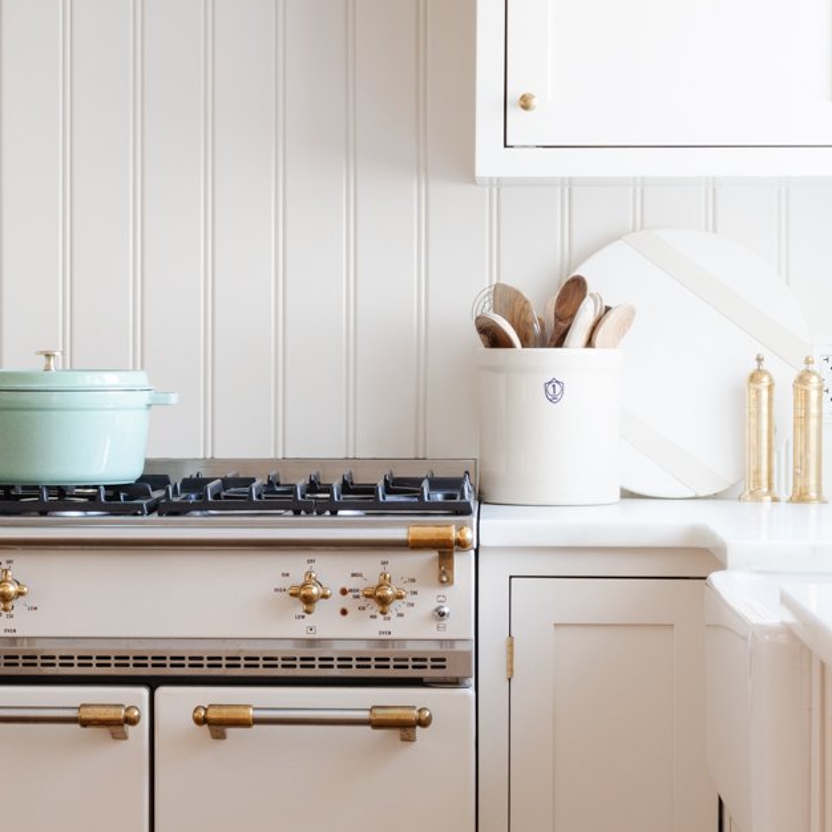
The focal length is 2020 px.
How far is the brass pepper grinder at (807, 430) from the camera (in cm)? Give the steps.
Opposite edges: (807, 357), (806, 503)
Physical size ≈ 21.6 cm
Size in the image = sqrt((807 - 806)^2 + (503 - 357)^2) = 146 px
Depth = focal length * physical size / size in the image = 2020 * 21.6 / 146 = 298.8 cm
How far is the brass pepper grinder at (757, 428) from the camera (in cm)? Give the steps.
Opposite edges: (759, 356), (759, 502)
Physical size ≈ 21.8 cm
Size in the image = 502 - 356 = 146 px
Depth = focal length * physical size / size in the image = 2020 * 21.8 / 146 = 301.6 cm
